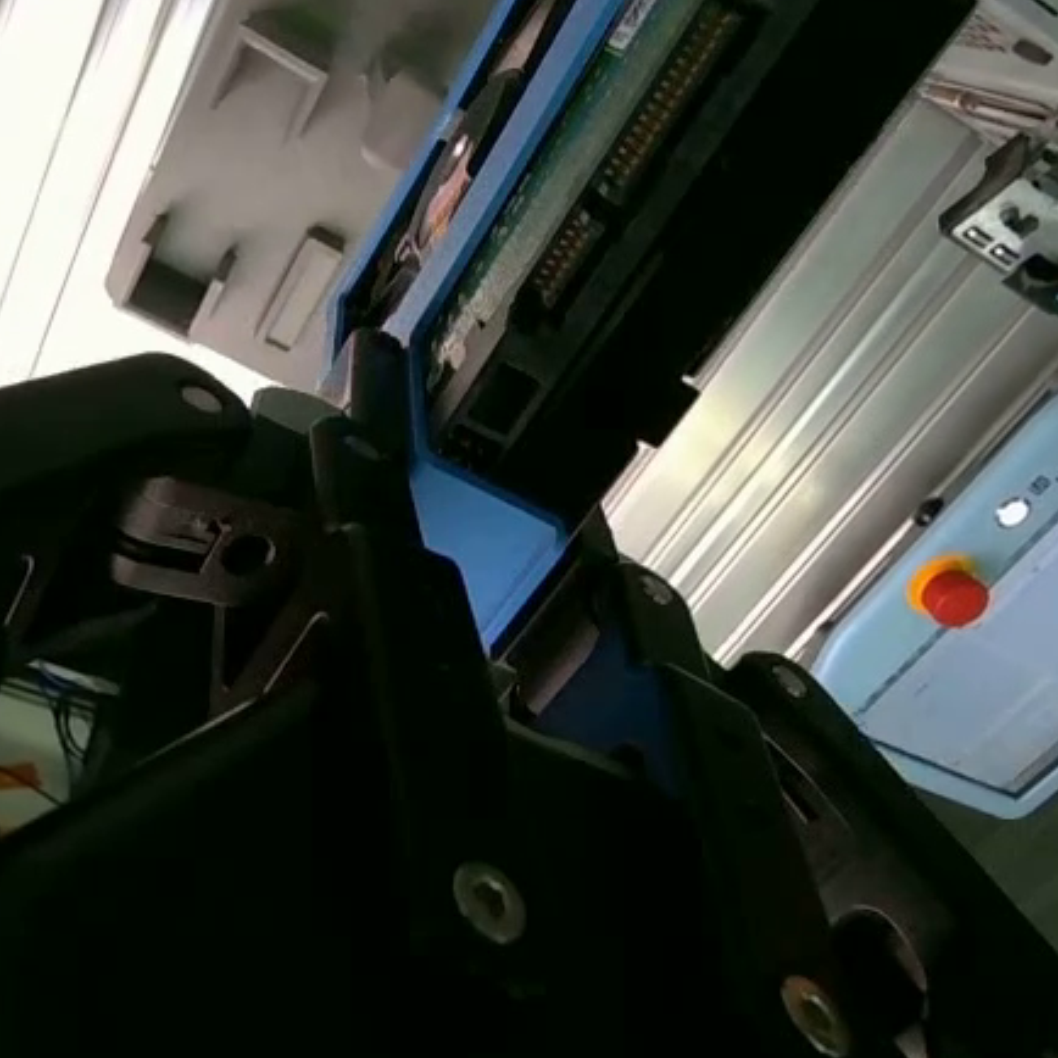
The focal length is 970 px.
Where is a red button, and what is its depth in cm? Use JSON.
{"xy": [954, 593], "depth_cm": 48.1}
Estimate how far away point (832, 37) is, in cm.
11.3
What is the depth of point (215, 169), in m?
0.415
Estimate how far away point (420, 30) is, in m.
0.391
